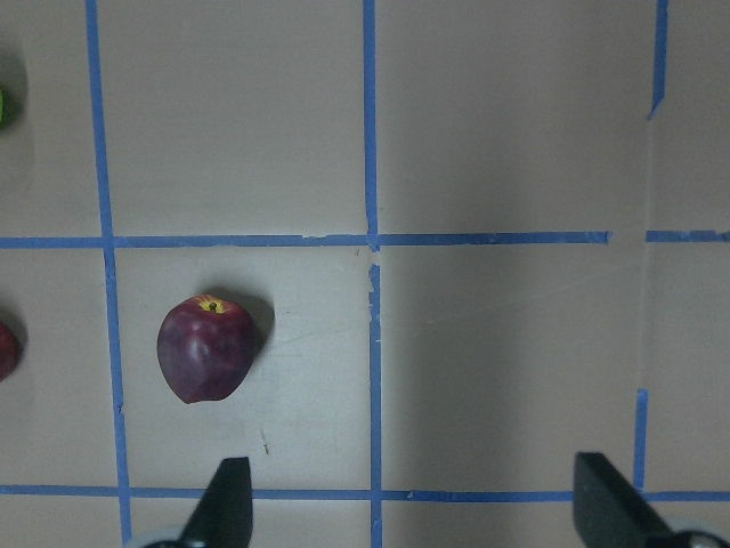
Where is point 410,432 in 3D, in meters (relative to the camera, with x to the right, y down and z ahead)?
(0.037, 0.147, 0.487)

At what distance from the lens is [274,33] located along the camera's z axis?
44.7 centimetres

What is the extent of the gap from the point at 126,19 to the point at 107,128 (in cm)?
9.3

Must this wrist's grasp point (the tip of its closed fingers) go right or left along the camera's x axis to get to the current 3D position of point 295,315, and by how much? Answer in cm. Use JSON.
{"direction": "left", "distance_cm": 7.9}

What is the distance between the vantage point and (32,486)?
20.01 inches

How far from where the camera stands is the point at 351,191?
0.462 meters

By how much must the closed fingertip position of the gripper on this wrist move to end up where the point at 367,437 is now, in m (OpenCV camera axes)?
(-0.014, 0.094, 0.329)

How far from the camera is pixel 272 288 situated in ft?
1.564

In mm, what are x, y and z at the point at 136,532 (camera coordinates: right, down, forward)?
(-227, 252, 510)

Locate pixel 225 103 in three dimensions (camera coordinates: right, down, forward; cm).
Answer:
(-12.5, -14.7, 45.6)

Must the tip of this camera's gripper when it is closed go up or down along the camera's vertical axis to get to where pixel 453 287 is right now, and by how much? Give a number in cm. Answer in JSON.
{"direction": "up", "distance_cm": 4.6}

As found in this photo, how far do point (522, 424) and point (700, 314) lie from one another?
0.600ft

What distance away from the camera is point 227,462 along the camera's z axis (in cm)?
14.2

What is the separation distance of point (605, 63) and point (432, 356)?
0.289 meters

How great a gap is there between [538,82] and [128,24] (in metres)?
0.353

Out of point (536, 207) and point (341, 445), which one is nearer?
point (536, 207)

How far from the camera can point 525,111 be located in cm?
44.7

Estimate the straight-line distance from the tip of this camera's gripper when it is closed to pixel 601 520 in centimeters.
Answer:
5.5

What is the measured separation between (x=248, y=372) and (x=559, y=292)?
0.290 m

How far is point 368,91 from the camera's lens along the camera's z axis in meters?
0.450

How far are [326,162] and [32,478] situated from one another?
415mm

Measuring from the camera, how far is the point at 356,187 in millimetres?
461

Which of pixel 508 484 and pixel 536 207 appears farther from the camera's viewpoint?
pixel 508 484

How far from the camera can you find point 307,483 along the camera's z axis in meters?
0.497
